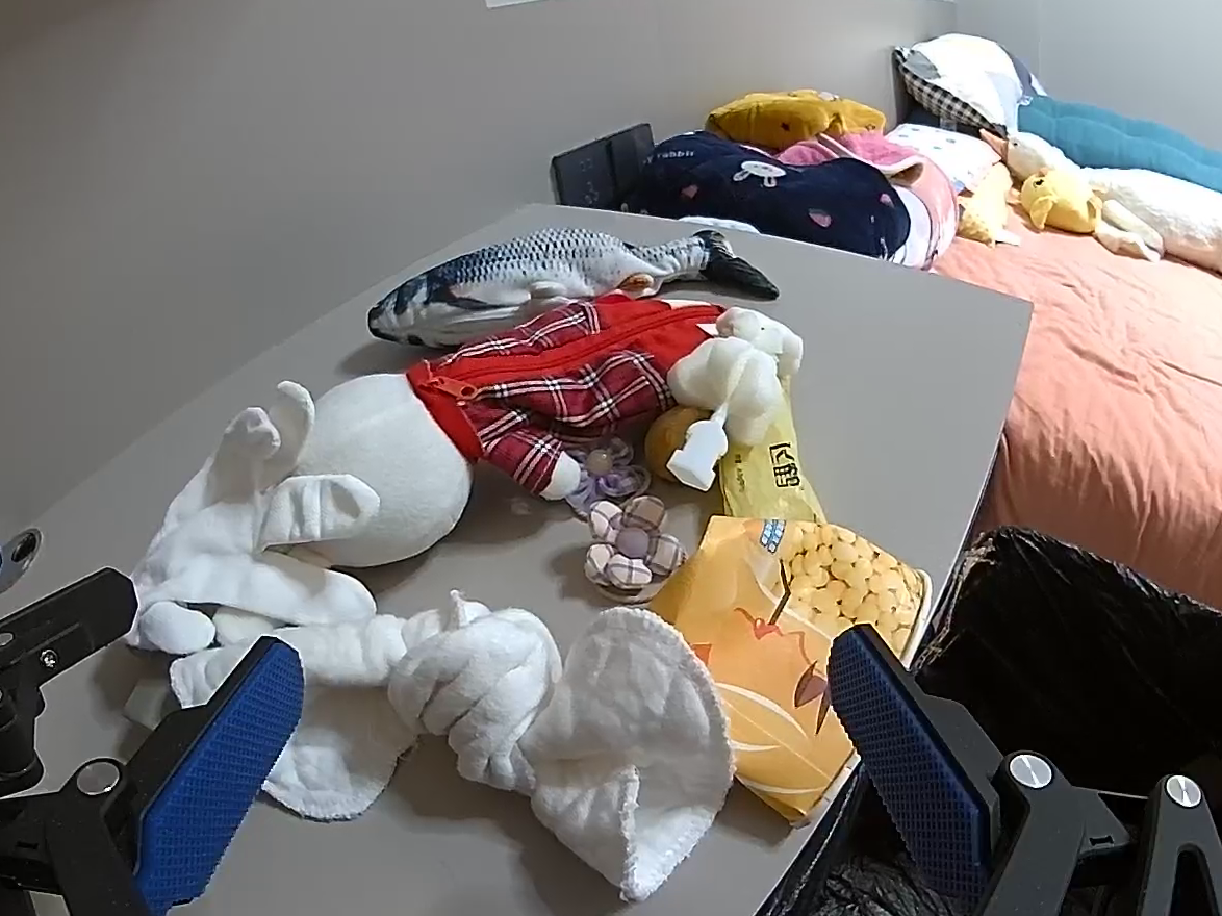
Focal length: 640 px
To fit around the small fabric flower at (630,555), the fingers should spread 35 mm.
In terms of distance to the camera, between the black trash bag and the knotted white towel at (613,738) the larger belongs to the black trash bag.
In the depth comparison of the small fabric flower at (630,555) and the plush fish, the closer one is the small fabric flower.
